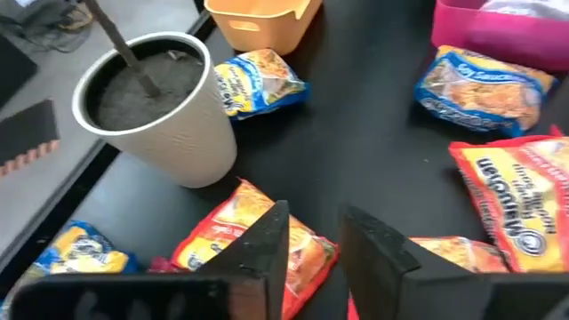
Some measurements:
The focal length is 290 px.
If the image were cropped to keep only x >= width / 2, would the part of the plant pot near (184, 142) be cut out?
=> Yes.
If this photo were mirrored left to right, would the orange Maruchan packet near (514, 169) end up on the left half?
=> Yes.
